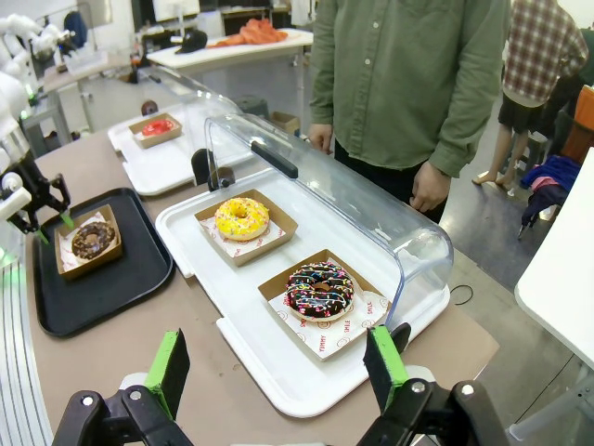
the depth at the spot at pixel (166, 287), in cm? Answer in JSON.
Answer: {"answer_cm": 49.8}
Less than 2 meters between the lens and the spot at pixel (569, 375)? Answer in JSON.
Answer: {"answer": true}
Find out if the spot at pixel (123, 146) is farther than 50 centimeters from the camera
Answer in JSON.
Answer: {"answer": true}
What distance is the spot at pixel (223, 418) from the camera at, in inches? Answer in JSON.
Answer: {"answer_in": 13.7}
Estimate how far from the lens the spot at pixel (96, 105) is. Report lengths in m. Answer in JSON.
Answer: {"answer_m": 2.956}
